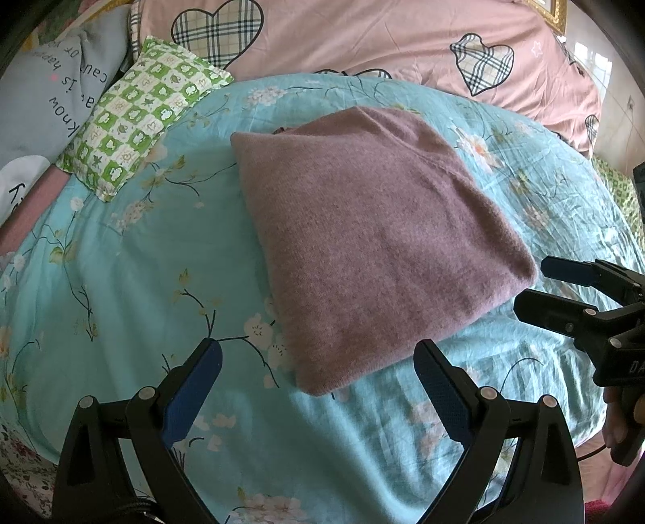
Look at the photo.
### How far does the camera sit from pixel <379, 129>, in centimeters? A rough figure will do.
24 cm

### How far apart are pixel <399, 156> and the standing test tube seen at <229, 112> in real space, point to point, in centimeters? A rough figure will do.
no standing test tube in view

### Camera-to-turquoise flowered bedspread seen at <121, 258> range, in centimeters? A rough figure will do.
23 cm

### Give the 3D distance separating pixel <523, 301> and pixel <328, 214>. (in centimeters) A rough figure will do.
16 cm

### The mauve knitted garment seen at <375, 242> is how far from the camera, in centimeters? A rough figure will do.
18 cm

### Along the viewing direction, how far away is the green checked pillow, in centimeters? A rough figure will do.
30 cm

